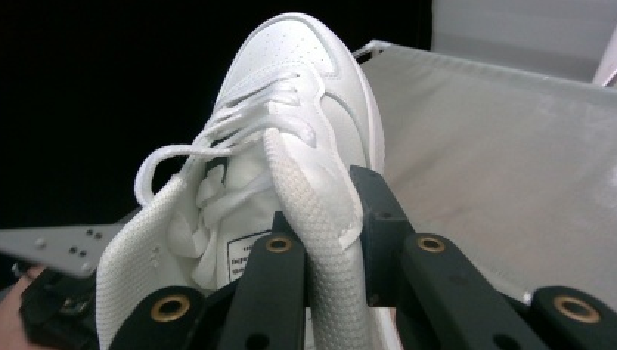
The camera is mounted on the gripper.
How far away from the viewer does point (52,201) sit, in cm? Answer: approximately 90.1 cm
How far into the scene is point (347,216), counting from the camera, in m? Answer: approximately 0.081 m
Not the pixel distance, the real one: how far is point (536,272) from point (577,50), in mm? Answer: approximately 1576 mm
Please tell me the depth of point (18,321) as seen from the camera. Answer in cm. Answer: approximately 23.6 cm
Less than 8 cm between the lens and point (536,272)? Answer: no
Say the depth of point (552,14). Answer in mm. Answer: approximately 1297 mm
